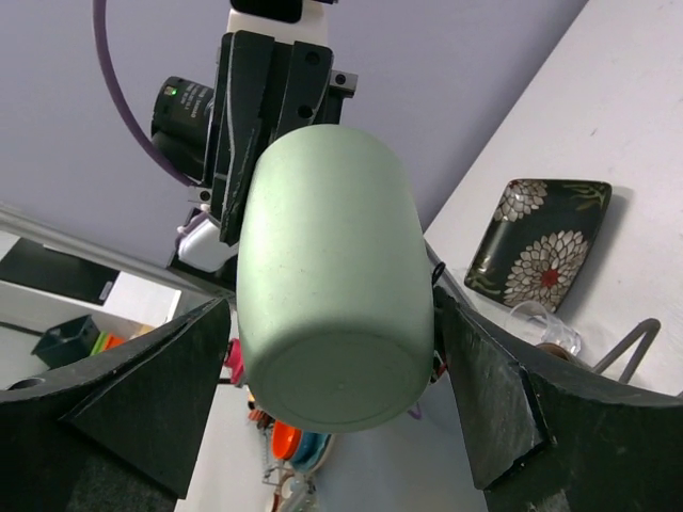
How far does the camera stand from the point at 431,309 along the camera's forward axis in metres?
0.13

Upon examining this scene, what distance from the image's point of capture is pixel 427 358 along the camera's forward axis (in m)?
0.12

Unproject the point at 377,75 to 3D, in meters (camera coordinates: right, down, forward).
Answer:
(0.051, -0.328, 0.765)

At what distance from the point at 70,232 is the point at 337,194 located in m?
0.81

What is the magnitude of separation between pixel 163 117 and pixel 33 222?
0.62 meters

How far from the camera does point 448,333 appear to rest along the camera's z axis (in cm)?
13.7

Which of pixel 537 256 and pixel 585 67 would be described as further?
pixel 585 67

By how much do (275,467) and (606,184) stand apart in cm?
263.6

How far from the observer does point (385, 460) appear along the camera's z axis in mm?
715

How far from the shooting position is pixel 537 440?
0.07 m

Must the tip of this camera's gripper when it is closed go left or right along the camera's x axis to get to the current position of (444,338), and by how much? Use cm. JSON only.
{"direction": "right", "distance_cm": 3.8}

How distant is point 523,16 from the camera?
2.489 ft

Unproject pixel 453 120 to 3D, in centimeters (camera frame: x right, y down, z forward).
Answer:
(20.5, -26.6, 82.9)

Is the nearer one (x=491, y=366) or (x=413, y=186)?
(x=491, y=366)

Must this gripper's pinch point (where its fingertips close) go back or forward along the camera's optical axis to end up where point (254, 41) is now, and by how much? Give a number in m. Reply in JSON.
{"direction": "forward", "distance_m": 0.065}

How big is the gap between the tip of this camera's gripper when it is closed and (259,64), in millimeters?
137

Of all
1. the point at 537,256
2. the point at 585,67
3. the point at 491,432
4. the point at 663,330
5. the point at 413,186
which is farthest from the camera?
the point at 413,186

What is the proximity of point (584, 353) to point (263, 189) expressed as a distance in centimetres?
47.9

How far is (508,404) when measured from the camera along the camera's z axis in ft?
0.28

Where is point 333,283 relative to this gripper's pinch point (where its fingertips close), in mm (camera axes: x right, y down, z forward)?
(1, -11, -39)

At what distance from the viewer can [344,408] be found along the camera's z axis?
0.12 metres

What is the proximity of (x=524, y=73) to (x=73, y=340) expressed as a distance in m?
3.03

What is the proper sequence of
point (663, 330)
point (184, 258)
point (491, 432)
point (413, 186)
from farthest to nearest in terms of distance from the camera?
point (413, 186) > point (184, 258) > point (663, 330) > point (491, 432)

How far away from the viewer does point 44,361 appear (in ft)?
9.18

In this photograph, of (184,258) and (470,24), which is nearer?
(184,258)

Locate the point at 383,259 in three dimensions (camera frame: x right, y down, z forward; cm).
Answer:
(1.0, 0.2, 12.1)

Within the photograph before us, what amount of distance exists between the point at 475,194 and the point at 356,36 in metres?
0.36
